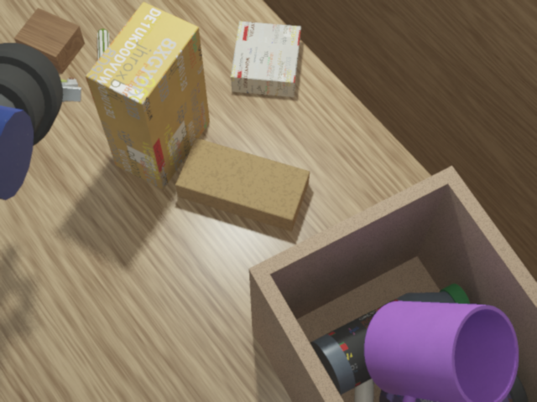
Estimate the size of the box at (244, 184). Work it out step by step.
Real span ≈ 13.0 cm
Endpoints: (184, 166), (301, 201)
Span in pixels = √((301 - 184)² + (201 - 166)²) = 122 px
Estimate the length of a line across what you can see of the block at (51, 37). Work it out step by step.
Real span ≈ 6.6 cm
Endpoints: (27, 20), (76, 54)
Span in pixels = √((76 - 27)² + (54 - 20)²) = 60 px
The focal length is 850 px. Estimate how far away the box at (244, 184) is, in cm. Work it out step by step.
Distance from the camera = focal length × real span / span in pixels = 850 × 13.0 / 122 = 90.6 cm
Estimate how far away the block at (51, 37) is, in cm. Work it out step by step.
Distance from the camera = focal length × real span / span in pixels = 850 × 6.6 / 60 = 93.5 cm
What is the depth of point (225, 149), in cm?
90.3
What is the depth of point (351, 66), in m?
1.720
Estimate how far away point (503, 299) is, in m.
0.731
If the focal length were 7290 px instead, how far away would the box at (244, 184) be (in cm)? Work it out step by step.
Distance from the camera = focal length × real span / span in pixels = 7290 × 13.0 / 122 = 776.8 cm
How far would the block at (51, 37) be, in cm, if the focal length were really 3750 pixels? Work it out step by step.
Distance from the camera = focal length × real span / span in pixels = 3750 × 6.6 / 60 = 412.5 cm
